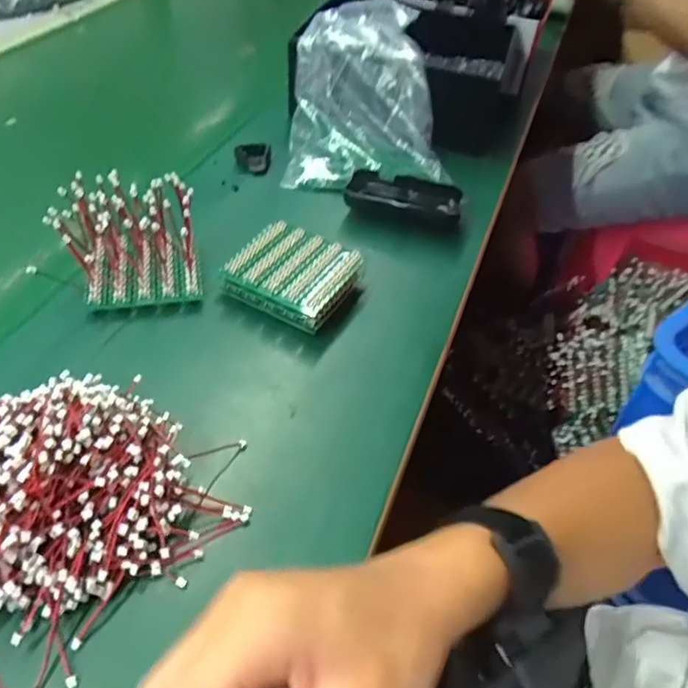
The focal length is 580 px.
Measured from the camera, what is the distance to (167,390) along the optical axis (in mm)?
414

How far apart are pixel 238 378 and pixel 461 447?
50.5 cm

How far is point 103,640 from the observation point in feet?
0.949

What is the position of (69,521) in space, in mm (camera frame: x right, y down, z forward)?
(-140, 90, 295)

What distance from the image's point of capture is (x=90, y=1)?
3.337 feet

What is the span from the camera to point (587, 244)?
3.806 feet

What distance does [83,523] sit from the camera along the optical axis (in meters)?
0.300

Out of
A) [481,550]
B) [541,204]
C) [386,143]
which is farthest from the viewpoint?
[541,204]

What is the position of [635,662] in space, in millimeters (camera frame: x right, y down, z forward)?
(198, 216, 392)

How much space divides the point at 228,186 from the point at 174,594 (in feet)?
1.348

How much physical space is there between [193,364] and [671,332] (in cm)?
42.1

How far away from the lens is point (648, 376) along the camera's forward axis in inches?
21.25

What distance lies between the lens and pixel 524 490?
336 millimetres

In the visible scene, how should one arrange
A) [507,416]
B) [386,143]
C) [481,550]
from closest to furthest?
[481,550] < [386,143] < [507,416]

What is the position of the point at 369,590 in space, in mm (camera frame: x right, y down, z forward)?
(9, 90, 213)

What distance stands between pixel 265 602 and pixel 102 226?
0.334 m

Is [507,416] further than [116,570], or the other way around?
[507,416]

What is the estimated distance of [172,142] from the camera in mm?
1493

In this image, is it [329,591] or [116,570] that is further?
[116,570]

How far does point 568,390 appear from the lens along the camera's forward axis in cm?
79.7

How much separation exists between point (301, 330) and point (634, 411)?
34.8cm

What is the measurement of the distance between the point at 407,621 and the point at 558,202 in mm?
953

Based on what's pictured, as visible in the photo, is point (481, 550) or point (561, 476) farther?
point (561, 476)
